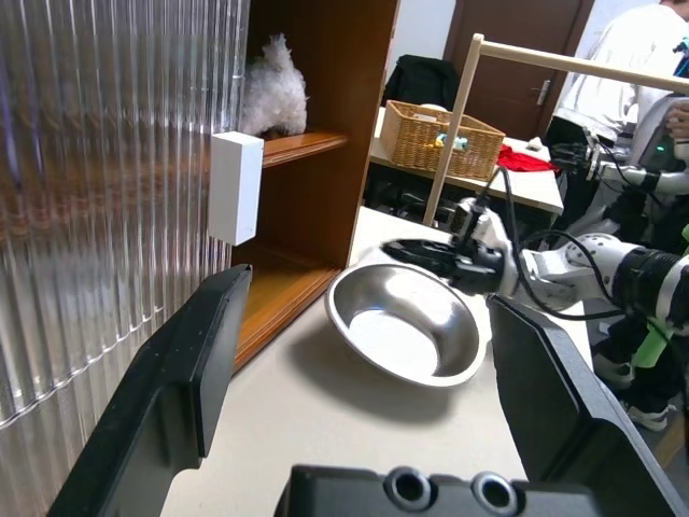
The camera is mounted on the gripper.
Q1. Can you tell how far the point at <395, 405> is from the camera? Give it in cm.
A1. That's 34.0 cm.

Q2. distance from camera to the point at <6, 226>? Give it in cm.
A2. The point at <6, 226> sits about 13.0 cm away.

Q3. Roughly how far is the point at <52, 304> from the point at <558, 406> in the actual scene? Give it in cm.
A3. Just about 16.6 cm.

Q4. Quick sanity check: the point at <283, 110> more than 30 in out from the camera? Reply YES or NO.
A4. NO.

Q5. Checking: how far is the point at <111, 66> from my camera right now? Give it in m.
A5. Its depth is about 0.144 m.

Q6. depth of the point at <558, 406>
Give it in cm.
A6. Around 7.6 cm.

